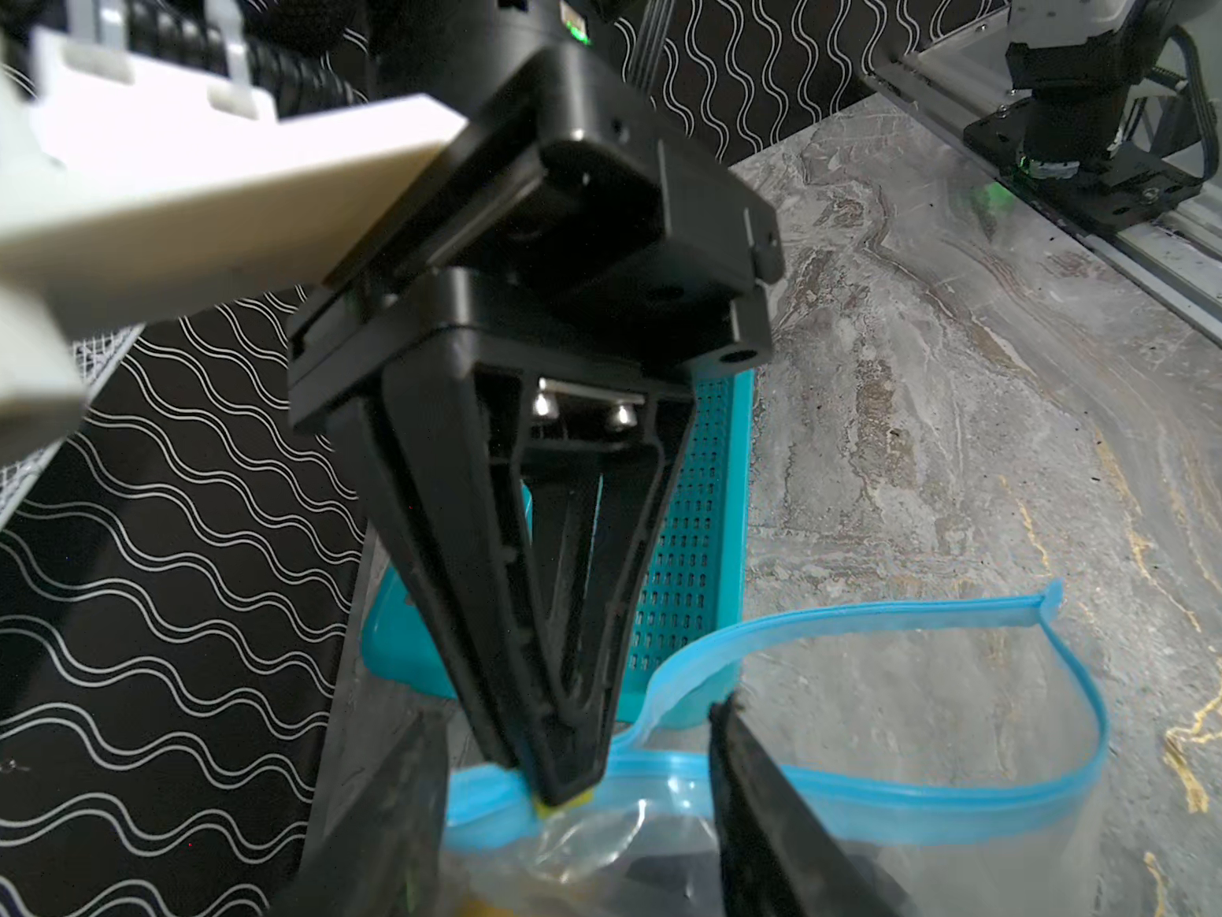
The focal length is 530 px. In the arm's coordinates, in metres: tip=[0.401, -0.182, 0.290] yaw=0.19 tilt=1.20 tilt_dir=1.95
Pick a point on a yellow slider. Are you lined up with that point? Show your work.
Yellow slider: at (548, 811)
Going straight down, the gripper lands at: (579, 748)
Offset right in the image ≈ -0.012 m
Offset up in the image ≈ -0.007 m
Image right, in the arm's axes = (cos(yaw), sin(yaw)) = (cos(0.19), sin(0.19)) = (0.982, 0.189)
Image up, in the arm's axes = (-sin(yaw), cos(yaw)) = (-0.189, 0.982)
Move = offset right * image right + offset up * image up = -0.012 * (0.982, 0.189) + (-0.007) * (-0.189, 0.982) = (-0.010, -0.009) m
Goal = tip + move = (0.401, -0.182) + (-0.010, -0.009) = (0.391, -0.191) m
Length of the move = sqrt((-0.010)^2 + (-0.009)^2) = 0.013 m
Lined up (within 0.02 m)? 0.013 < 0.02, so yes
